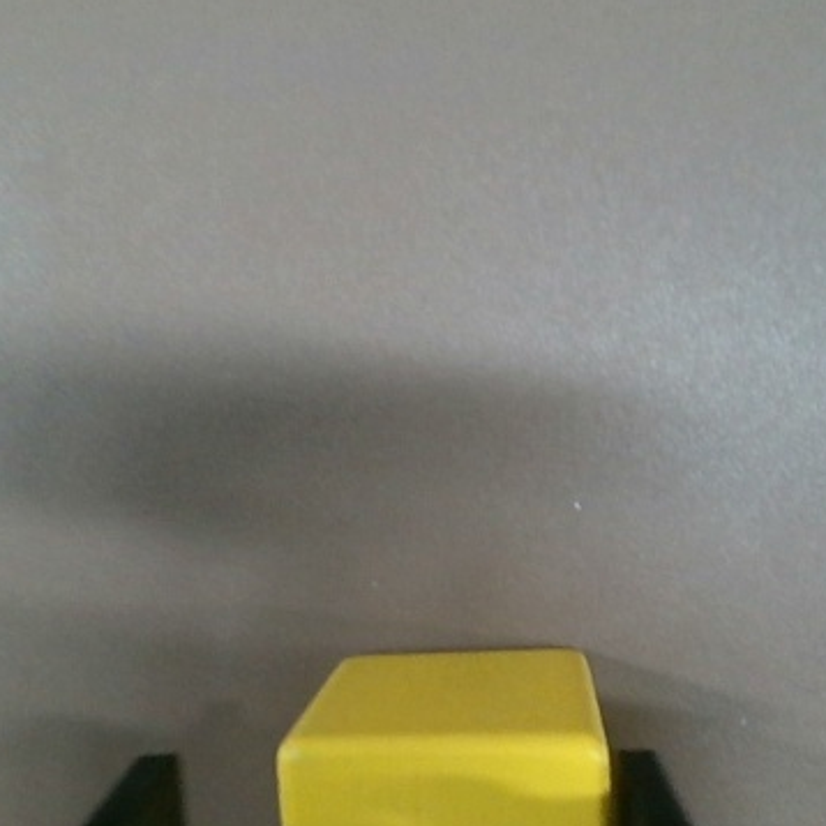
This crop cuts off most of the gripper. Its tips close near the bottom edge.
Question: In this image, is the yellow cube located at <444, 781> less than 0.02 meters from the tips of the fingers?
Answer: no

